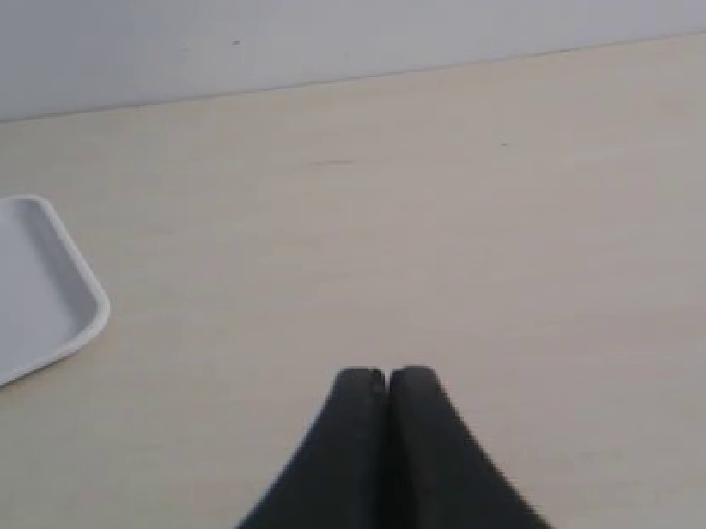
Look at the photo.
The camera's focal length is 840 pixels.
How far away from the viewer does the surface at (705, 43) sit? In millimetres, please. Number only.
652
How far away from the viewer does the surface at (60, 117) sit? In millimetres, please. Number only.
709
How far away from the viewer does the surface at (383, 14) sit? In millimetres, please. Number only.
655
How far away from the viewer does the surface at (610, 30) sit? In millimetres, please. Number only.
661
How far away from the viewer does the surface at (650, 14) sit? In millimetres, please. Number only.
653
